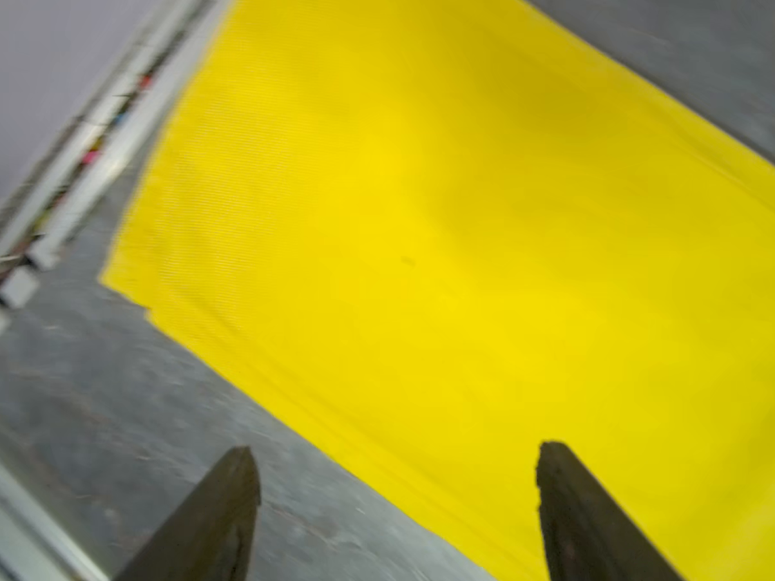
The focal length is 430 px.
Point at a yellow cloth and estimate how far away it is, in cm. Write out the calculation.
Pixel: (468, 252)
Opposite edges: (449, 541), (726, 135)
Apparent size = sqrt((726 - 449)^2 + (541 - 135)^2) = 491 px
Real size ≈ 21.6 cm
Depth = focal length * real size / apparent size = 430 * 21.6 / 491 = 18.9 cm
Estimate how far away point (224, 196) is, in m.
0.209
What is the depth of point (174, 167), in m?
0.210
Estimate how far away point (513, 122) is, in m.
0.193
